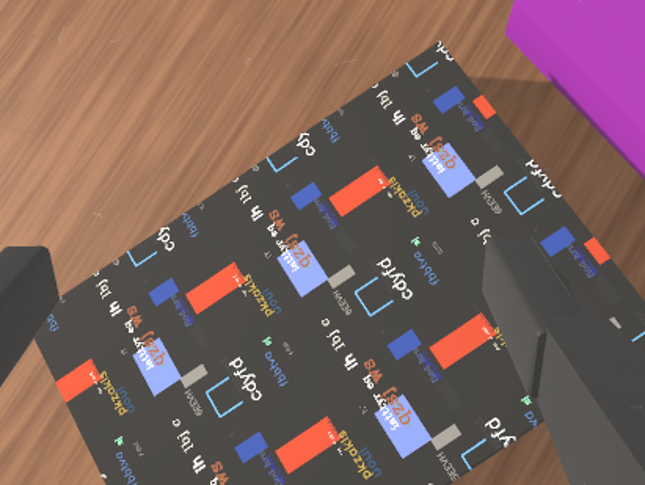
[request] please estimate depth for the surface at x=255, y=220
[centimeters]
[reply] Looks like 25.4 centimetres.
[request] What's the camera depth reading for the book at x=320, y=333? [centimeters]
[reply] About 24.4 centimetres.
[request] Is the surface at x=21, y=382 or the surface at x=470, y=386 the nearer one?
[reply] The surface at x=470, y=386 is nearer.
[request] please estimate depth for the surface at x=335, y=371
[centimeters]
[reply] Estimated at 24.2 centimetres.
